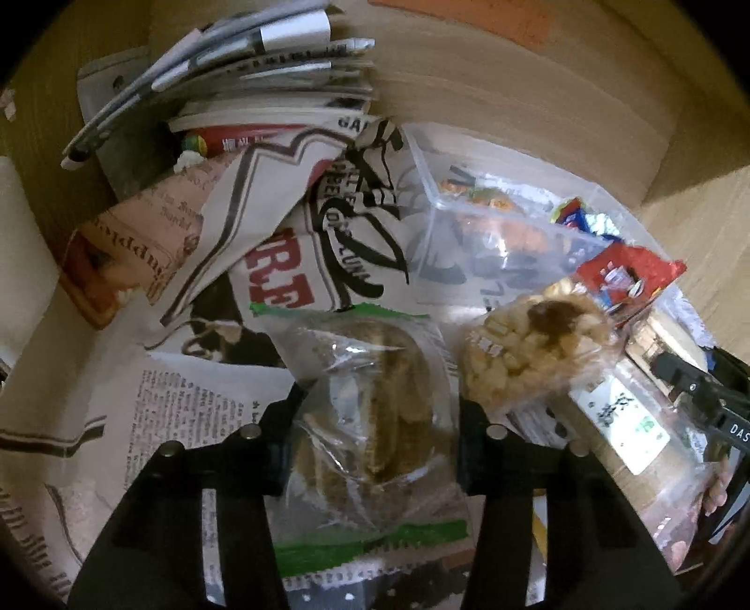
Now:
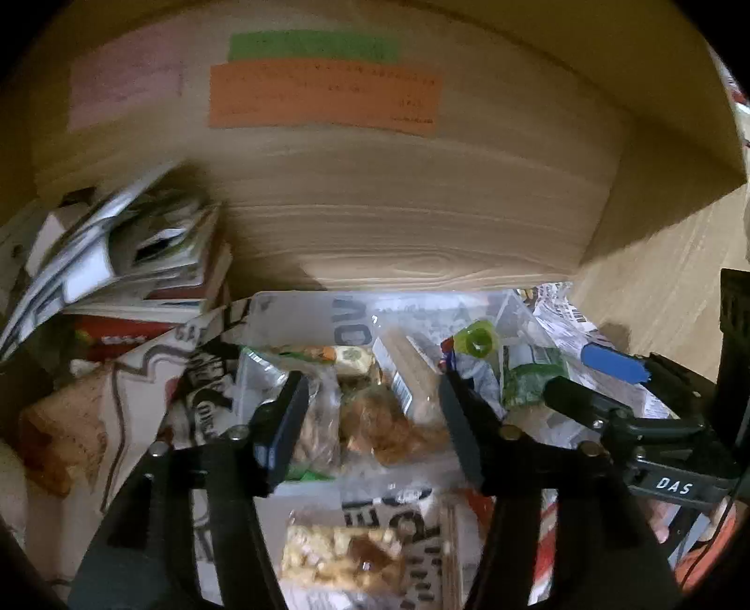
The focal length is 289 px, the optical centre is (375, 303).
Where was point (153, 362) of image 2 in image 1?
[306, 143]
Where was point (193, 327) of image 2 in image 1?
[358, 120]
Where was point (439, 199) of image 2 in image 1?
[543, 103]
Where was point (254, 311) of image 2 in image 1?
[408, 130]
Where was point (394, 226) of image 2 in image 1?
[507, 115]
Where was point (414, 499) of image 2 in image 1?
hidden
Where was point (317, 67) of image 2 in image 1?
out of view
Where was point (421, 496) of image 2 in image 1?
hidden
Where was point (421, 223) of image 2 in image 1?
[528, 119]
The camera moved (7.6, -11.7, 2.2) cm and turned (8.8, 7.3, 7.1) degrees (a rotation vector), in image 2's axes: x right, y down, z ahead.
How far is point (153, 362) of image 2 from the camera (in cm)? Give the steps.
Match in image 1: (306, 143)
Lens distortion: too large to triangulate
Estimated depth ≈ 15.7 cm
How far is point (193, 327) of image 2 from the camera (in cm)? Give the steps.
Match in image 1: (358, 120)
Lens distortion: too large to triangulate
Estimated depth ≈ 17.3 cm
